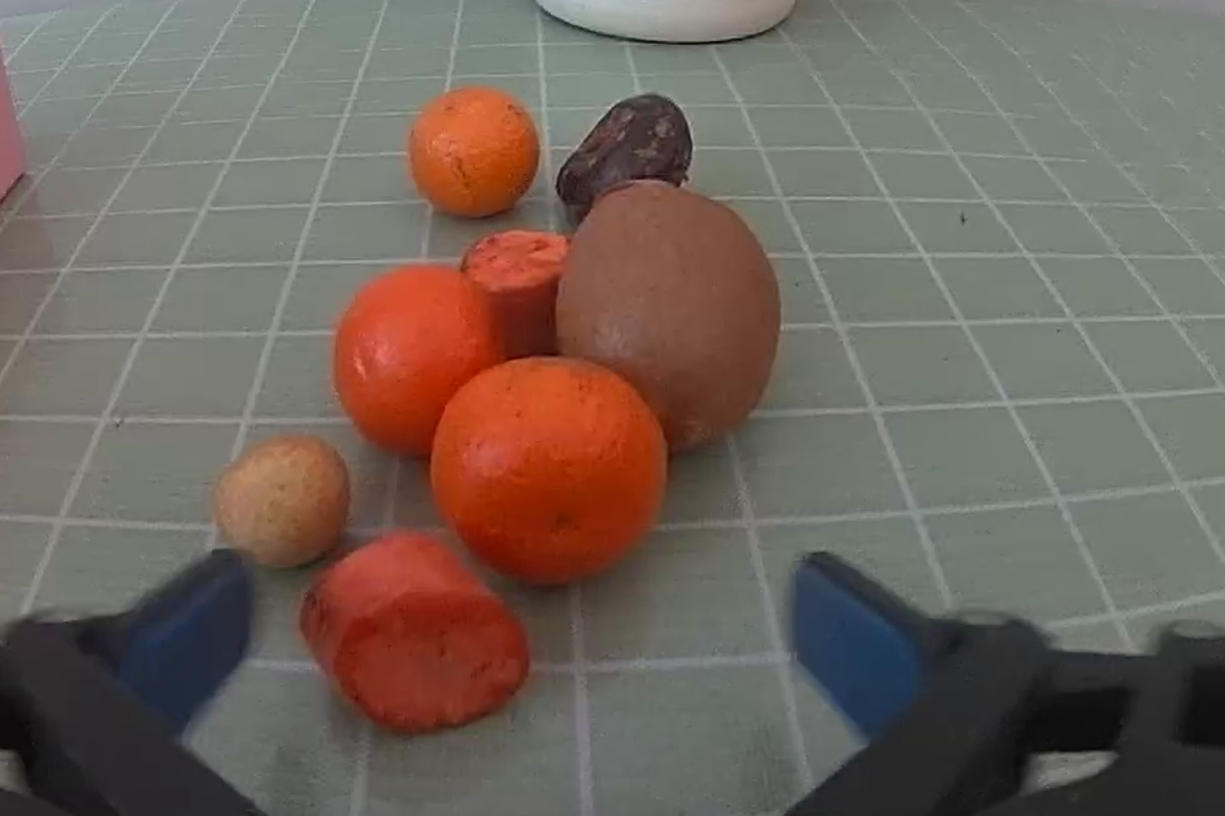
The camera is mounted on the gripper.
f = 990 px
**Question:** Scanning the photo bottom row first and moving up, which gets encountered earlier, the brown kiwi or the dark date?
(A) the brown kiwi
(B) the dark date
**Answer:** A

**Question:** Sliding the brown kiwi straight sideways in the image until it meets the small tan round fruit at [281, 498], which direction would it travel: left or right?
(A) left
(B) right
**Answer:** A

**Question:** If the small tan round fruit at [281, 498] and the brown kiwi traded places in a tray, with the small tan round fruit at [281, 498] moving to where the brown kiwi is, which way in the image would the small tan round fruit at [281, 498] move, right or left?
(A) left
(B) right
**Answer:** B

**Question:** Advising a photographer using on-camera flash on two matching objects: which risks being overexposed, the dark date or the small tan round fruit at [281, 498]?
(A) the small tan round fruit
(B) the dark date
**Answer:** A

